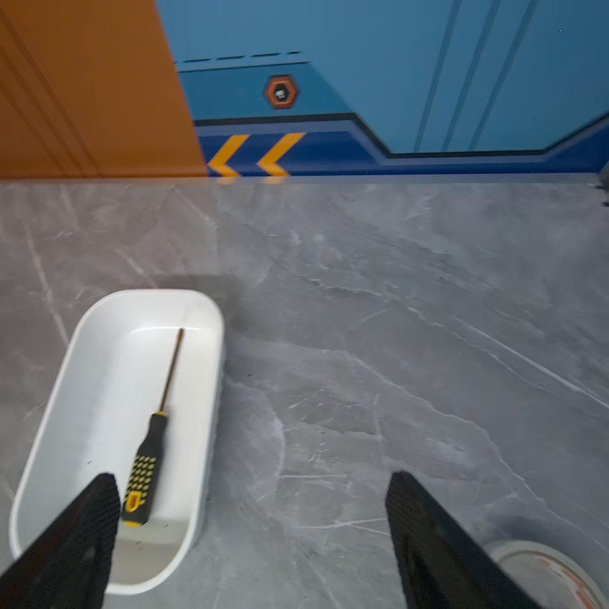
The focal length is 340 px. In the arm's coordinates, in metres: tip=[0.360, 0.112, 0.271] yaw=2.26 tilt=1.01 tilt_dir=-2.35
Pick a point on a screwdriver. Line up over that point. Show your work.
Screwdriver: at (139, 493)
Going straight down, the gripper lands at: (300, 506)
Error right in the picture ≈ -0.144 m
Error up in the picture ≈ 0.010 m
Picture right, in the arm's axes = (cos(yaw), sin(yaw)) = (cos(2.26), sin(2.26)) = (-0.636, 0.772)
Picture up, in the arm's axes = (-sin(yaw), cos(yaw)) = (-0.772, -0.636)
Move = error right × picture right + error up × picture up = -0.144 × (-0.636, 0.772) + 0.010 × (-0.772, -0.636) = (0.084, -0.118) m
Goal = tip + move = (0.360, 0.112) + (0.084, -0.118) = (0.444, -0.006) m
Length of the move = √(0.084² + (-0.118)²) = 0.145 m
Already lined up (within 0.02 m)? 0.145 ≥ 0.02, so no
